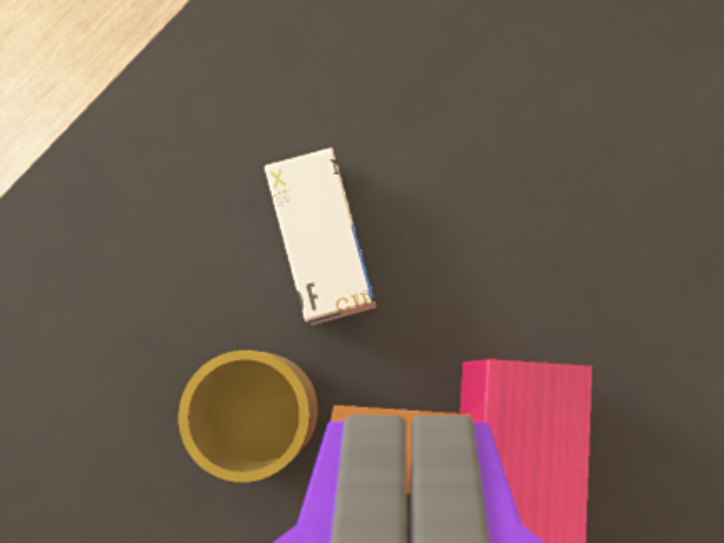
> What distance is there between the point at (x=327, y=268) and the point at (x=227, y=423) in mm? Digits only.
64
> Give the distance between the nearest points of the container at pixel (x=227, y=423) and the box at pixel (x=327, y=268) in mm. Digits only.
14
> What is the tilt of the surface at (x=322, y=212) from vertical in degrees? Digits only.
90
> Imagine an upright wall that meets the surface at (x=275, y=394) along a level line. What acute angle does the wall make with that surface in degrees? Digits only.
90
